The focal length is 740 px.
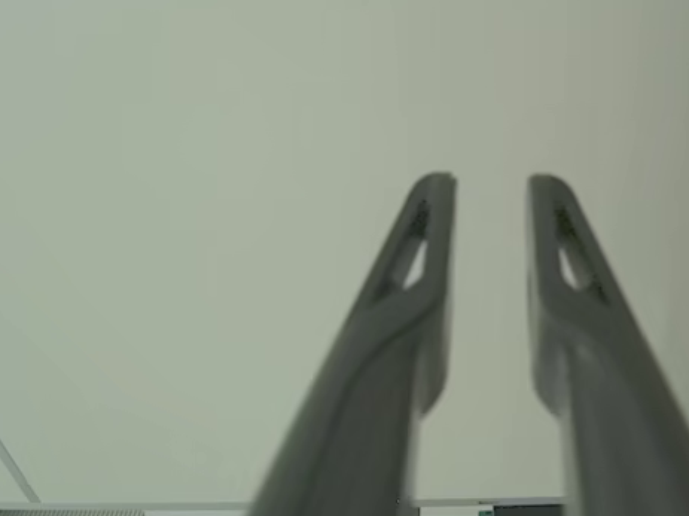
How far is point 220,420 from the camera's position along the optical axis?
1169 millimetres

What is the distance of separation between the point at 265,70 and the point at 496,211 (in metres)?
0.299

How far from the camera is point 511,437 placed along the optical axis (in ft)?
3.776

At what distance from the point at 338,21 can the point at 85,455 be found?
34.17 inches

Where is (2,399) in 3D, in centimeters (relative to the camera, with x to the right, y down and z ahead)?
(-48.0, 19.5, 119.1)

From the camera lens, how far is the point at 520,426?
1126mm

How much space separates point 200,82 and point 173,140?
8.3 cm

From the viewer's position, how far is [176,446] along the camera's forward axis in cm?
122.7

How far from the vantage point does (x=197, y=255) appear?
940mm

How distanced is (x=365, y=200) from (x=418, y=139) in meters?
0.106

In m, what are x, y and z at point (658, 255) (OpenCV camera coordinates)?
(0.378, 0.000, 0.842)

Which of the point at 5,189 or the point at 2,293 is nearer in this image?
the point at 5,189

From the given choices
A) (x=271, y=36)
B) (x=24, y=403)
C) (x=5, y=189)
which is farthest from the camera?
(x=24, y=403)

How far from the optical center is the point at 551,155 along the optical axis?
766mm

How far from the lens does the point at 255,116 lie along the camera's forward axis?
79.1 cm

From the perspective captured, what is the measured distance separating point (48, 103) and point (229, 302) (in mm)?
325

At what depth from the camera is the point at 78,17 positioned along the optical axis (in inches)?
29.12

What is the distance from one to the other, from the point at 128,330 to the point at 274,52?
478 millimetres

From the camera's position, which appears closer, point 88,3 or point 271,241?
point 88,3

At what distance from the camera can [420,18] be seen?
68.2cm

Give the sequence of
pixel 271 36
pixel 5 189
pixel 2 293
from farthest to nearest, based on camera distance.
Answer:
pixel 2 293, pixel 5 189, pixel 271 36

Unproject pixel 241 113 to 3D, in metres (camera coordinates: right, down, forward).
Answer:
(-0.107, -0.153, 0.791)

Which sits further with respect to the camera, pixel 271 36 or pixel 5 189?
pixel 5 189
